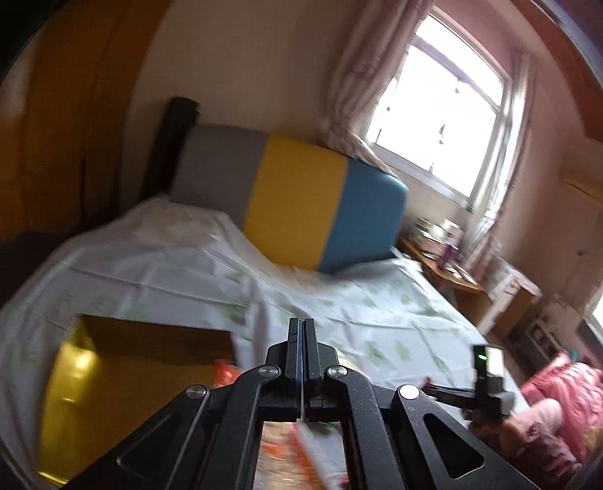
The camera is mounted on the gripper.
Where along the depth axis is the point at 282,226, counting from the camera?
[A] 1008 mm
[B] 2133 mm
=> A
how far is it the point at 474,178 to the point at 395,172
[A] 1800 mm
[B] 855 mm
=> B
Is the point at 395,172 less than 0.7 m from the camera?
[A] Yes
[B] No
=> B
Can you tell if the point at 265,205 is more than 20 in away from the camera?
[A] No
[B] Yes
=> B
